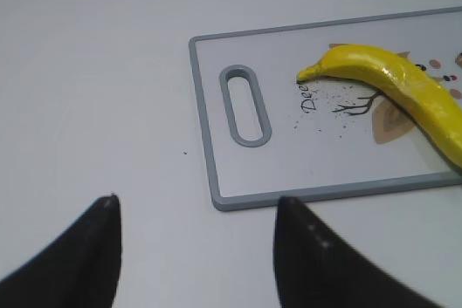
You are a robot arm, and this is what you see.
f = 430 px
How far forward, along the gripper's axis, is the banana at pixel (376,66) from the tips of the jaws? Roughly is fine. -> 31 centimeters
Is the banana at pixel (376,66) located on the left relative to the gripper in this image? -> no
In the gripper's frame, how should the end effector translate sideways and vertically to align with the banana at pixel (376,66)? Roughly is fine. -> 18 centimeters to the right, then 3 centimeters down
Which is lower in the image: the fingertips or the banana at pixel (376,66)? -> the fingertips
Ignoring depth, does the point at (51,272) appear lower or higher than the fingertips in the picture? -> lower
